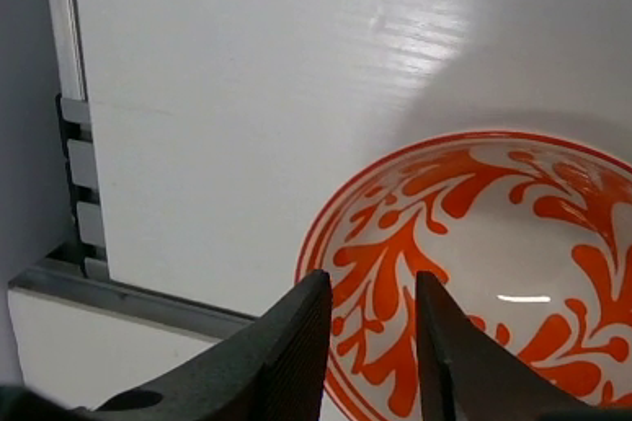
Please say if the red-and-white bowl seen at column 521, row 278 is on the left or right of the tool. Format: JSON
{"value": "right"}
How far ahead of your fingertips is the red-and-white bowl seen at column 521, row 278, counting only the way the gripper faces? (in centimetres) Format: JSON
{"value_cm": 3.4}
